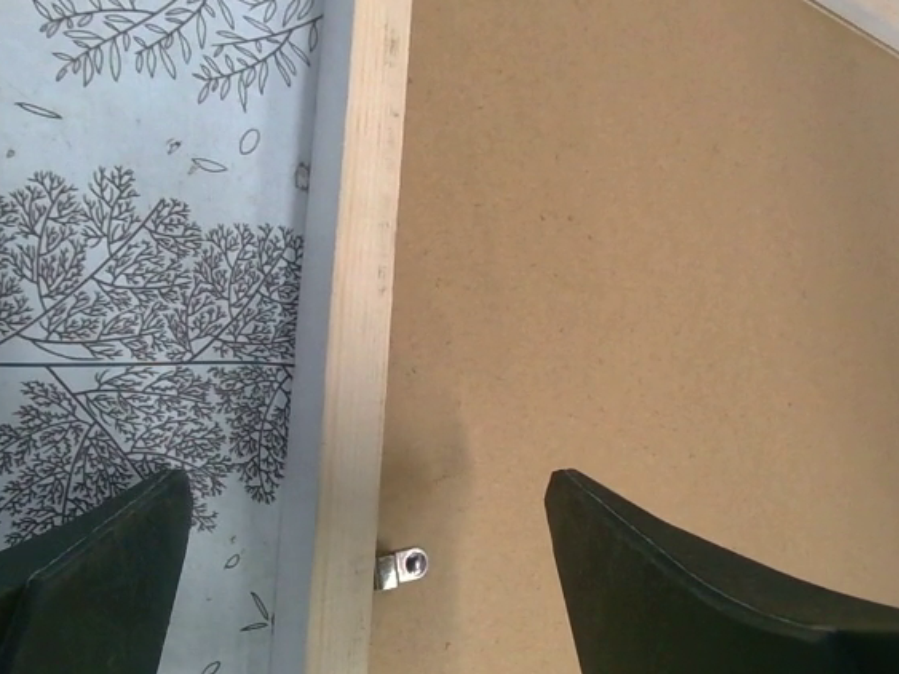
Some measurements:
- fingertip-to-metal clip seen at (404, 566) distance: 4 centimetres
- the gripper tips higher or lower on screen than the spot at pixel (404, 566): higher
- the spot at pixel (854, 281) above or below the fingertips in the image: above
